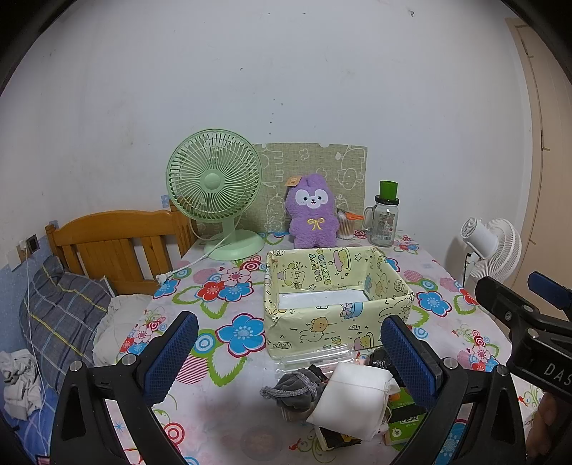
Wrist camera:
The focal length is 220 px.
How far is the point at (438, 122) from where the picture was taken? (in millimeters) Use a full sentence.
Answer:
Along the camera's viewing axis, the point at (438, 122) is 554 mm out.
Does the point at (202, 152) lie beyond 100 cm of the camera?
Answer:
No
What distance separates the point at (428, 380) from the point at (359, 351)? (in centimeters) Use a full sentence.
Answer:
From the point at (428, 380) to the point at (359, 351) it is 26.1 cm.
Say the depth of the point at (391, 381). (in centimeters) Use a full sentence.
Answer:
The z-distance from the camera to the point at (391, 381) is 19.1 cm.
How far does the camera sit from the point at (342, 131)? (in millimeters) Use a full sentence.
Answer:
The point at (342, 131) lies at roughly 588 mm from the camera.
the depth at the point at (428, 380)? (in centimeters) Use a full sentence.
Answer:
Relative to the camera, the point at (428, 380) sits at a depth of 5.6 cm.
